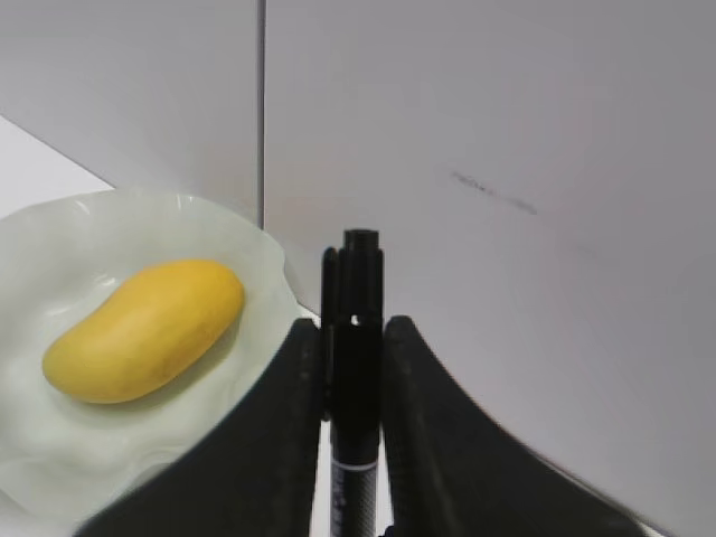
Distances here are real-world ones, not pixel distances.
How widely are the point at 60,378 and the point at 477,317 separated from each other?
0.228 m

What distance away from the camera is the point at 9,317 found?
13.64 inches

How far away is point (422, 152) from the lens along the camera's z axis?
0.260 metres

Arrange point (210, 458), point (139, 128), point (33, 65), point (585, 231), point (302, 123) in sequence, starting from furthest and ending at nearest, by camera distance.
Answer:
point (33, 65) → point (139, 128) → point (302, 123) → point (585, 231) → point (210, 458)

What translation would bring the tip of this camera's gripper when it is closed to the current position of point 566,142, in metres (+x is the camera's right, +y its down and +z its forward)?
(0.083, -0.067, 0.097)

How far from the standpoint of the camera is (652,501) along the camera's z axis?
0.299 metres

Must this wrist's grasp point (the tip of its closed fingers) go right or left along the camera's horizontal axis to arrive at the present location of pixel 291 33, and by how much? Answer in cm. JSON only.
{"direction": "left", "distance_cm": 3.2}

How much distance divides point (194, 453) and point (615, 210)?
0.652 ft

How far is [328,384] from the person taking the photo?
0.114 metres

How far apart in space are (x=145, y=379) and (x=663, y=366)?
0.863 ft

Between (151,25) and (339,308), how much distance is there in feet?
0.912

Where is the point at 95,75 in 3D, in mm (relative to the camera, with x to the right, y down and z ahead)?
(-184, -120, 384)

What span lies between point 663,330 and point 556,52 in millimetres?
128

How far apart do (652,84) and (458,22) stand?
75mm

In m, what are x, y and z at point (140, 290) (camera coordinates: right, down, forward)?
(-0.129, 0.025, 0.325)

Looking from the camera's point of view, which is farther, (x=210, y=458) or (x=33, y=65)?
(x=33, y=65)

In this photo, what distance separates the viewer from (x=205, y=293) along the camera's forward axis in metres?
0.333

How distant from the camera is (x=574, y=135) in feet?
0.704

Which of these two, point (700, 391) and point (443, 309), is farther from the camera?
point (443, 309)

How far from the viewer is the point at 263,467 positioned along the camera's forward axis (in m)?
0.068

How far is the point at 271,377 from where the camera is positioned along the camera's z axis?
9.2cm

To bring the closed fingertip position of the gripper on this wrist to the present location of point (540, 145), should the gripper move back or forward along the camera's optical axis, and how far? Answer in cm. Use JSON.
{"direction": "forward", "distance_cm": 10.3}

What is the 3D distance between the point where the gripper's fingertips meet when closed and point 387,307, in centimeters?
22.0

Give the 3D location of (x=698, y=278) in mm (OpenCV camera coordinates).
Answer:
(133, 12, 217)

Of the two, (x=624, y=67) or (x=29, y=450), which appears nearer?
(x=624, y=67)

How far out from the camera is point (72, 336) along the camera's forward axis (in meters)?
0.307

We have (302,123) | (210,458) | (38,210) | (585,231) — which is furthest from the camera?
(38,210)
